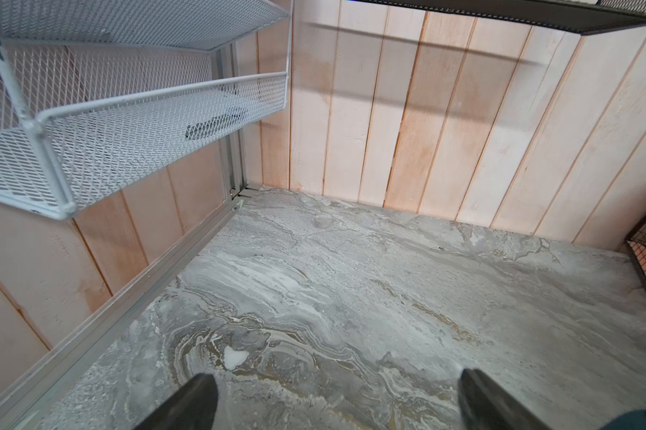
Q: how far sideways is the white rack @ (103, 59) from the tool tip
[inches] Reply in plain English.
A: The lateral offset of the white rack @ (103, 59) from the gripper fingertips is 8.5 inches left.
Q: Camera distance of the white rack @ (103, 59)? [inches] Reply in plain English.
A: The estimated depth of the white rack @ (103, 59) from the camera is 9.4 inches.
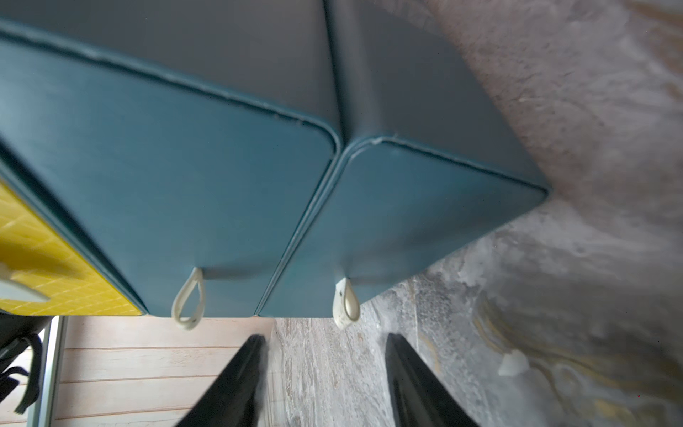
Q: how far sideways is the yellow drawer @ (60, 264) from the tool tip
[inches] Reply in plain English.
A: The lateral offset of the yellow drawer @ (60, 264) from the gripper fingertips is 4.2 inches left.
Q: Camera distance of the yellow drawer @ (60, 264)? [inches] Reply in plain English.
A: The estimated depth of the yellow drawer @ (60, 264) from the camera is 3.7 inches.
